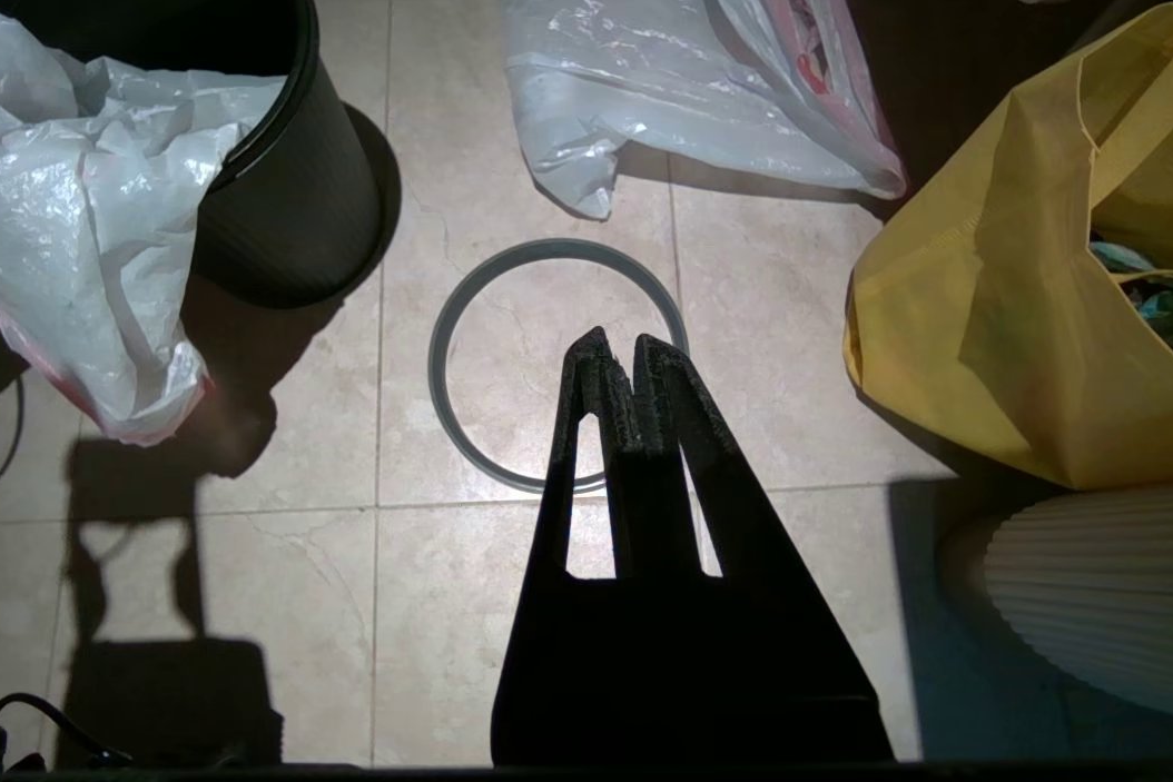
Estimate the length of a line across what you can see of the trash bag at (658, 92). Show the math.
Physical span ≈ 34.0 cm
Opposite edges: (513, 103), (868, 77)
Span in the image = √((868 - 513)² + (103 - 77)²) = 356 px
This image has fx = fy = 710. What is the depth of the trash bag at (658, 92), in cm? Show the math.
Depth = focal length · physical span / span in the image = 710 · 34.0 / 356 = 67.8 cm
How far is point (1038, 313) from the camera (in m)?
0.484
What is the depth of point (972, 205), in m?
0.503
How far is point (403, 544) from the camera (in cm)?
65.7
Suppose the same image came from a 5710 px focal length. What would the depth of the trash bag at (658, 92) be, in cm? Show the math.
Depth = focal length · physical span / span in the image = 5710 · 34.0 / 356 = 545.3 cm
